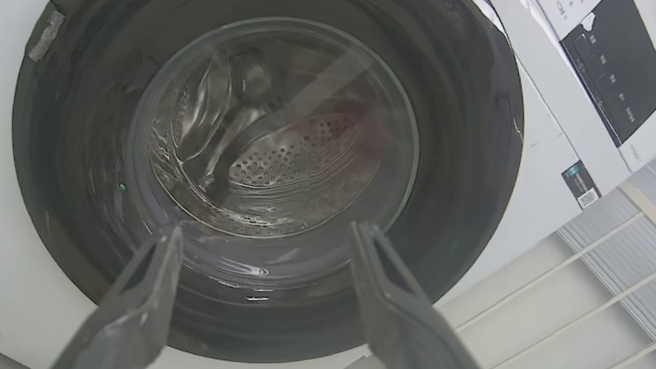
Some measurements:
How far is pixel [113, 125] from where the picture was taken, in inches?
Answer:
16.0
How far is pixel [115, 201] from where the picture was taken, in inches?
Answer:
17.3
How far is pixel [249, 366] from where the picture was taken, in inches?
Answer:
23.3
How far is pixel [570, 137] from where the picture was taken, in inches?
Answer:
19.7
